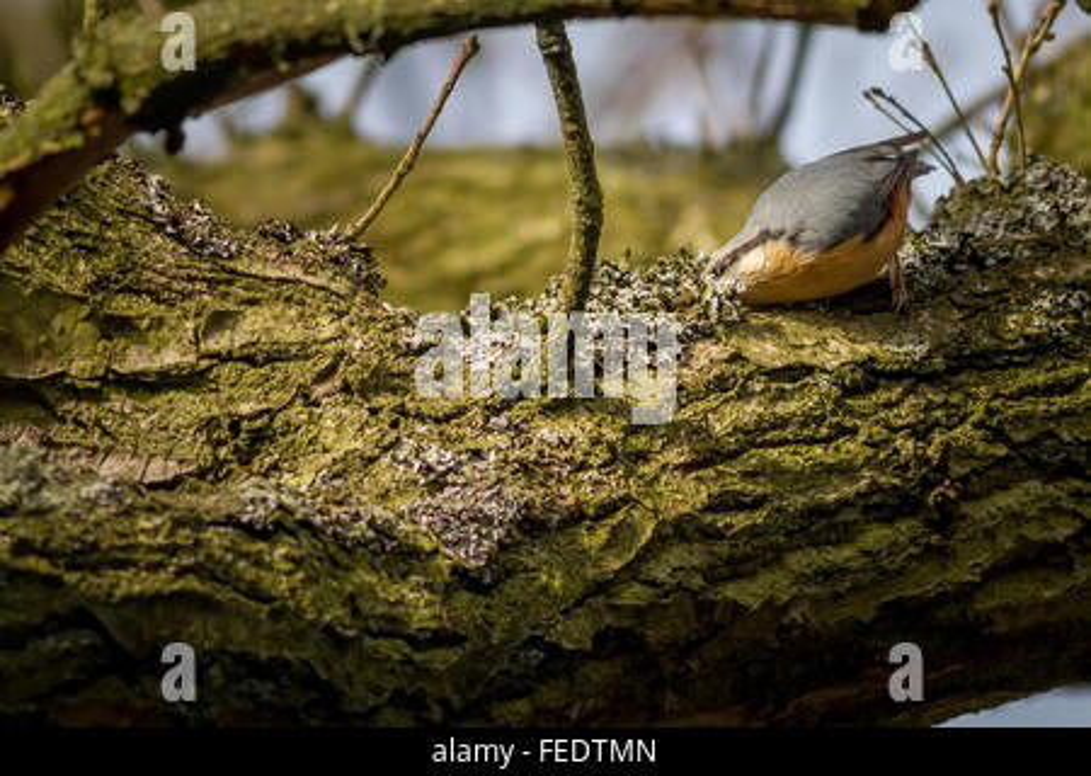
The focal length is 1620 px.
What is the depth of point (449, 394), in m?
0.67
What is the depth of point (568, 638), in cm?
61.4
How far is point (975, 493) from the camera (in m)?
0.68
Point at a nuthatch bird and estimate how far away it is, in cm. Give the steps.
Location: (823, 229)
Opposite edges: (718, 294), (924, 163)
Apparent size = sqrt((924 - 718)**2 + (294 - 163)**2) = 244 px
Real size ~ 11.0 cm
Distance from the camera = focal length * real size / apparent size = 1620 * 11.0 / 244 = 73.0 cm
